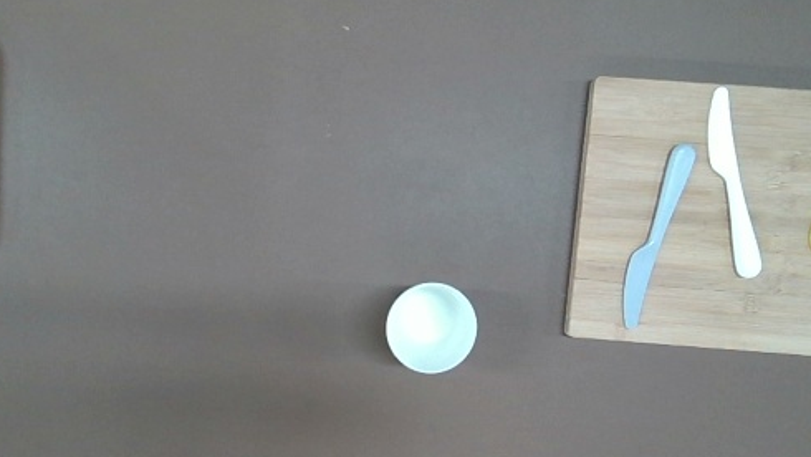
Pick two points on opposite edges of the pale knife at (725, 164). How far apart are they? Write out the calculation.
Actual size ~ 17.0 cm
Edges: (712, 96), (748, 276)
Apparent size = sqrt((748 - 712)**2 + (276 - 96)**2) = 184 px
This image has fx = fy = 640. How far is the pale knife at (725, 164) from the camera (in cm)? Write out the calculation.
Depth = focal length * actual size / apparent size = 640 * 17.0 / 184 = 59.1 cm
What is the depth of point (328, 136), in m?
0.602
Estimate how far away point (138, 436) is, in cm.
64.2
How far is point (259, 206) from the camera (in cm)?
61.2
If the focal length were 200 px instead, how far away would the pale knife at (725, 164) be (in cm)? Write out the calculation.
Depth = focal length * actual size / apparent size = 200 * 17.0 / 184 = 18.5 cm
